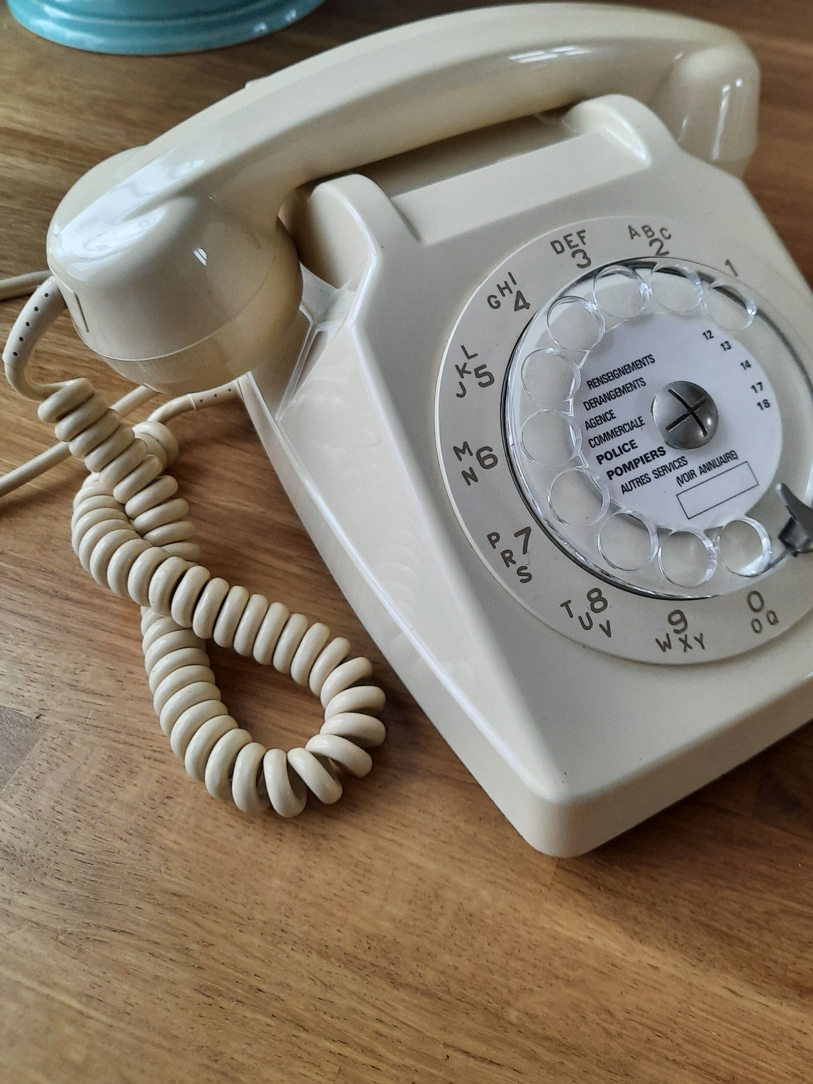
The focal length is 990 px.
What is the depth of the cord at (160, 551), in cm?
25.7
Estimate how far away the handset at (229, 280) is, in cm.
29.8
